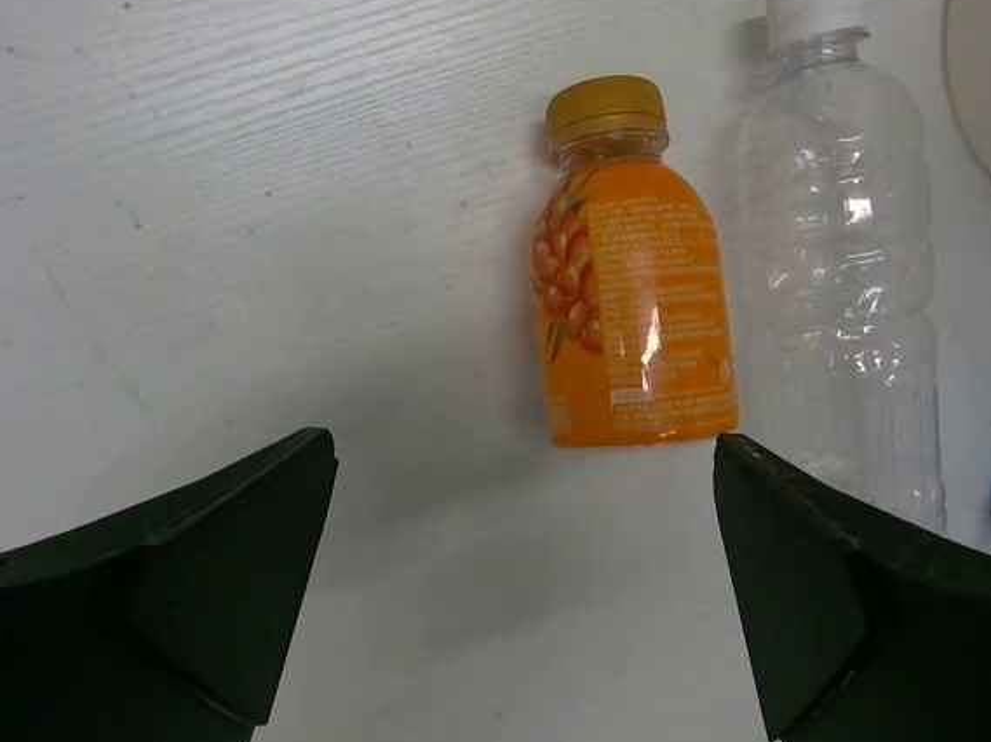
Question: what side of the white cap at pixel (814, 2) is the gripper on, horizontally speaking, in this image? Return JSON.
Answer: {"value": "left"}

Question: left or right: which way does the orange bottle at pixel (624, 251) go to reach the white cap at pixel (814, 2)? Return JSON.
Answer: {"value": "right"}

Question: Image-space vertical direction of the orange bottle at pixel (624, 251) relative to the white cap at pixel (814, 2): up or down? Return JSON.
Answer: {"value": "down"}

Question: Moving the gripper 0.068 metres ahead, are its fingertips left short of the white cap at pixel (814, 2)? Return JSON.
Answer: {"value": true}

